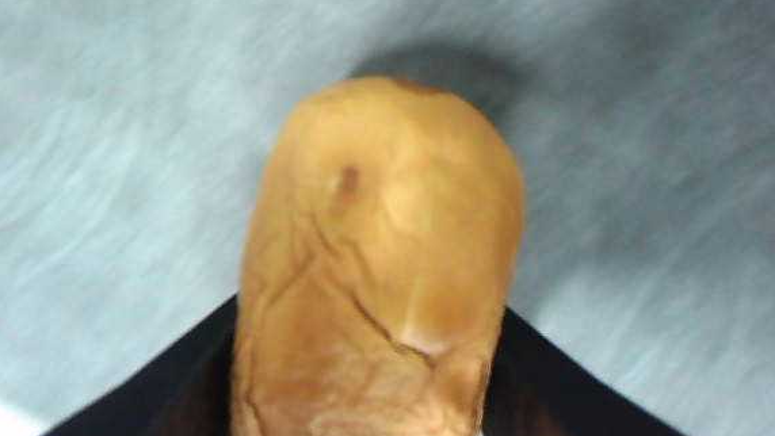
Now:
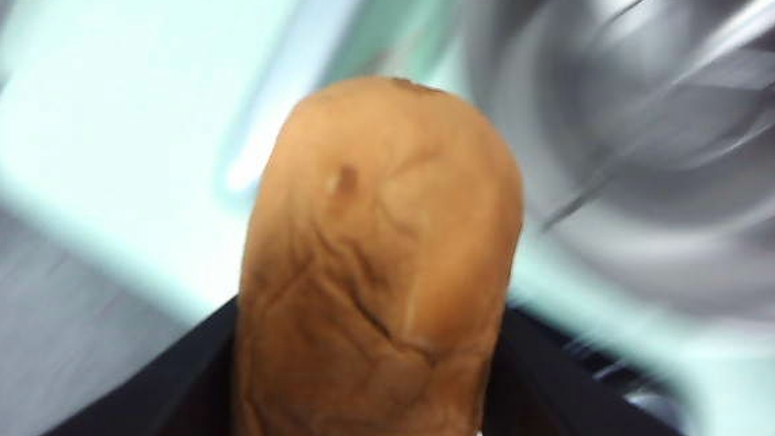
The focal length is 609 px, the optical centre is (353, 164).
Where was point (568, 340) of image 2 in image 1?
out of view
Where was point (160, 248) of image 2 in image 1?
out of view
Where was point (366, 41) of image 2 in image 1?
out of view
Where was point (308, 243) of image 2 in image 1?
moved
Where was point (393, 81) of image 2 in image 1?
moved
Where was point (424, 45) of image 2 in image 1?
out of view
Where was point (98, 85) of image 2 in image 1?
out of view
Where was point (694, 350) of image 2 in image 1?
out of view
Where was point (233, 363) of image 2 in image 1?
on the gripper
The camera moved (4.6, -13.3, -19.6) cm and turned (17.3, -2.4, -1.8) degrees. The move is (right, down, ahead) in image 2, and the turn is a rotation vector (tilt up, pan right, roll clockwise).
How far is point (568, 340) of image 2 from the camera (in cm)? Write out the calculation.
In image 1: out of view, so can't triangulate
Depth: about 24.0 cm
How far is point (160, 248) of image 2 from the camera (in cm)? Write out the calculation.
In image 1: out of view, so can't triangulate
Depth: about 25.2 cm
